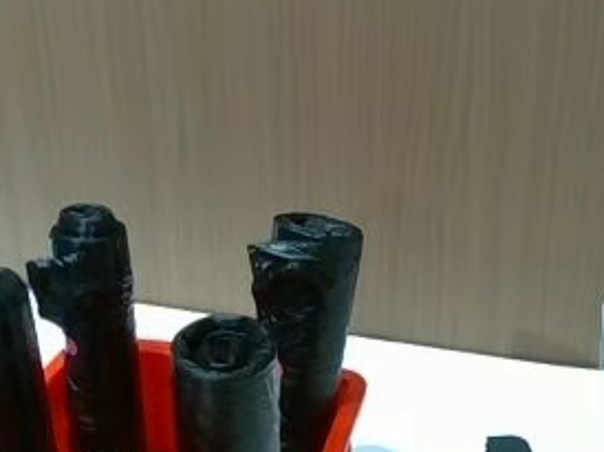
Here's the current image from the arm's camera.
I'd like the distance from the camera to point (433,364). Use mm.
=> 631mm
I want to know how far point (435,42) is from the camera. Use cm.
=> 56.6cm
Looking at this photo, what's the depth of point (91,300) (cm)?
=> 45.2cm
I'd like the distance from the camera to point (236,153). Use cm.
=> 63.8cm
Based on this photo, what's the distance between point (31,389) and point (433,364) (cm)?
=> 32.8cm
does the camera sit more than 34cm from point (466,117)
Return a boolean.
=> true
